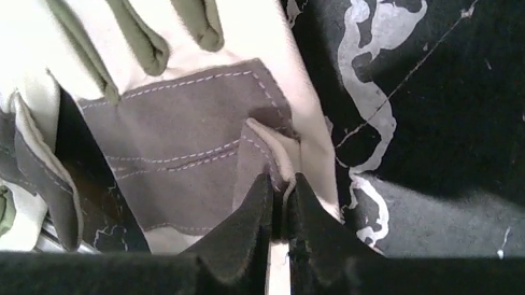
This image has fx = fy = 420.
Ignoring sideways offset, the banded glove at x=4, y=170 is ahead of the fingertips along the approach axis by 3.0 inches.
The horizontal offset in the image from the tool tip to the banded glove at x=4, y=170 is 7.4 inches left.
